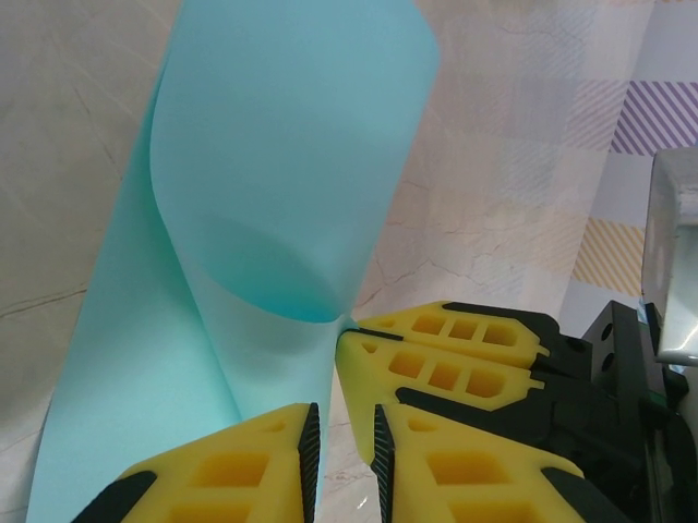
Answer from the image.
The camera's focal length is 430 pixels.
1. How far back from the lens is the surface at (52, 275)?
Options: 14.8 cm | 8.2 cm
8.2 cm
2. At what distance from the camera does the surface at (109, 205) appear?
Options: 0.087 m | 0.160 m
0.087 m
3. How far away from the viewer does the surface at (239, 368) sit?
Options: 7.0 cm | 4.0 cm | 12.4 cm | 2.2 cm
12.4 cm
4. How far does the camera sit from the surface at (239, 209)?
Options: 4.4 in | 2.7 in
4.4 in
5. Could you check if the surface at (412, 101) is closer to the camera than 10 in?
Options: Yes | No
Yes
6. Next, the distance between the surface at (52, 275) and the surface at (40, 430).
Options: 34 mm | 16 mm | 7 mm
34 mm
